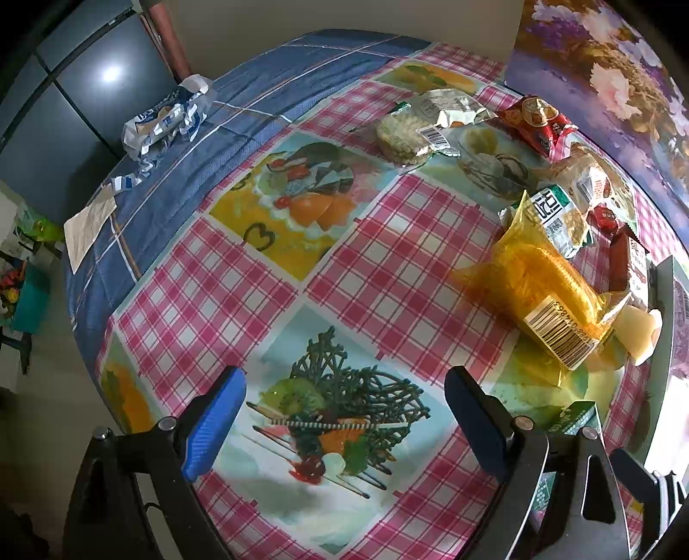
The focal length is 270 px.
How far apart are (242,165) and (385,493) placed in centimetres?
27.8

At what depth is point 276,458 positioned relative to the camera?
0.423 feet

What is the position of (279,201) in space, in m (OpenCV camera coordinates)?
(-0.049, -0.072, 0.190)

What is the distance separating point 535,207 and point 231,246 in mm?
219

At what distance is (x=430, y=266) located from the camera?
0.159 meters

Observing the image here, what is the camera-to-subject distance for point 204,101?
0.802 ft

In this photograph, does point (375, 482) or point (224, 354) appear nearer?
point (375, 482)

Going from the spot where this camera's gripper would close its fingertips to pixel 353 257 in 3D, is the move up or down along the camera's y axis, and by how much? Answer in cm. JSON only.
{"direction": "up", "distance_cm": 5.9}

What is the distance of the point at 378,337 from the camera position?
0.489 ft

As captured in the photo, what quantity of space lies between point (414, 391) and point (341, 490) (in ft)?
0.234

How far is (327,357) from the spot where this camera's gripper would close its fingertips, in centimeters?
2.0

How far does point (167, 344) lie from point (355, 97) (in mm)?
301

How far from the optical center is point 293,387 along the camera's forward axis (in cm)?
14.4

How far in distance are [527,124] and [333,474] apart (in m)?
0.332

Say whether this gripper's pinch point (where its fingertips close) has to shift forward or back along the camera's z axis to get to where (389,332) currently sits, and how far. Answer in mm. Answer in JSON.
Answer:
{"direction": "forward", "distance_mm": 19}

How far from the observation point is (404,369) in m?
0.141

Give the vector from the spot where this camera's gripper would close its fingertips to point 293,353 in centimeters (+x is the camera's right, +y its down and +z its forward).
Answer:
(-2.9, -0.1, 2.1)

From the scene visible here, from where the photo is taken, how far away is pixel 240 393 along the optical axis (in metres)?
0.102

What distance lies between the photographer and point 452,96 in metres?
0.194

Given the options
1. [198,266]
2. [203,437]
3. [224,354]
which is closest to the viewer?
[203,437]

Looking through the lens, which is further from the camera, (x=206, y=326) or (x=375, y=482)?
(x=206, y=326)

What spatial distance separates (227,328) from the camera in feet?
0.528

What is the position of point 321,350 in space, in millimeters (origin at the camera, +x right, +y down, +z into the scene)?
(-12, 32, 150)

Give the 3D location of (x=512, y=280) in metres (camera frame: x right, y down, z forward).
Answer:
(0.086, -0.008, 0.114)

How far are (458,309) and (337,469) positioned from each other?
0.117 m

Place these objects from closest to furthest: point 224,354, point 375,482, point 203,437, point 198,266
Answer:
point 203,437
point 375,482
point 224,354
point 198,266
